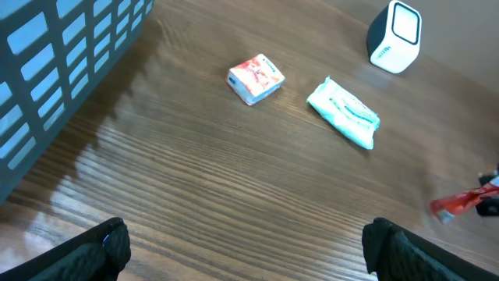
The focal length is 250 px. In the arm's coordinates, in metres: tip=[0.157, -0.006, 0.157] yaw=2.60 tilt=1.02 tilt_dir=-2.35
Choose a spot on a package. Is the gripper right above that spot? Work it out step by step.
Package: pixel (338, 106)
Spot straight below the gripper: (181, 263)
Offset right in the image: about 0.203 m
Offset up in the image: about 0.221 m
Image right, in the arm's axes = (cos(yaw), sin(yaw)) = (cos(2.60), sin(2.60)) = (-0.857, 0.516)
Image up, in the arm's axes = (-sin(yaw), cos(yaw)) = (-0.516, -0.857)
Move = offset right * image right + offset up * image up = 0.203 * (-0.857, 0.516) + 0.221 * (-0.516, -0.857) = (-0.288, -0.085) m
Target = tip + move = (0.157, -0.006) + (-0.288, -0.085) = (-0.131, -0.091) m
Distance to move = sqrt((-0.288)^2 + (-0.085)^2) = 0.300 m
Lined up (within 0.02 m)? 0.300 >= 0.02, so no
